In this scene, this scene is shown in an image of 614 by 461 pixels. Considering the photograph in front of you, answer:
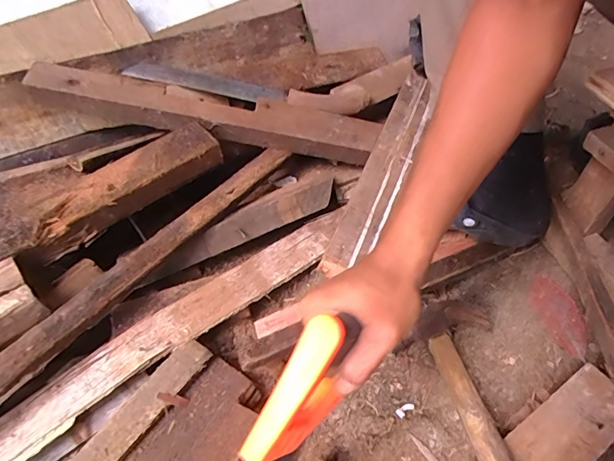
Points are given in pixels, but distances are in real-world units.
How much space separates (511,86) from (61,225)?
484mm

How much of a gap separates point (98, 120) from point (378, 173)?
0.398 metres

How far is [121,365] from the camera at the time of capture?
477 mm

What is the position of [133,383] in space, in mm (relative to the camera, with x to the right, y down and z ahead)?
(-195, 174, 489)

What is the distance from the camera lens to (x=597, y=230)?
0.514m

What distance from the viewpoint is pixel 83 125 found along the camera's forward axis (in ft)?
2.030

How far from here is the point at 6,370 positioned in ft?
1.402

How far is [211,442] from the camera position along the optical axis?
0.405 m

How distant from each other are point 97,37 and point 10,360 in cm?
46.5

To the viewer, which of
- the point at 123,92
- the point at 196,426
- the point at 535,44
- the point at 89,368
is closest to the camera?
the point at 535,44

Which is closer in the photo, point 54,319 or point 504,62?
point 504,62

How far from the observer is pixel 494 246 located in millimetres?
561

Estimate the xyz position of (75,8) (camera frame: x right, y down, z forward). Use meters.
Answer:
(-0.342, -0.330, 0.646)

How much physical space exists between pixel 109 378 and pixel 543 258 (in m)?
0.576

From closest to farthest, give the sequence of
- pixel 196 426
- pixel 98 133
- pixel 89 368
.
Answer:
1. pixel 196 426
2. pixel 89 368
3. pixel 98 133

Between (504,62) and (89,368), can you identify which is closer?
(504,62)

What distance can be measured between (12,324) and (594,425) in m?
0.592

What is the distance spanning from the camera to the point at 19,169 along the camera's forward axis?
22.58 inches

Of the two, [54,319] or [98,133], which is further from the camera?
[98,133]

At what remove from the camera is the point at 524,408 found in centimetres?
45.3

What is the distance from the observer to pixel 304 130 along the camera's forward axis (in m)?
0.607

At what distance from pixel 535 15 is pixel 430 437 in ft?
1.346

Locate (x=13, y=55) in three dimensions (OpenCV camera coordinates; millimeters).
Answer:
(-403, -241, 608)
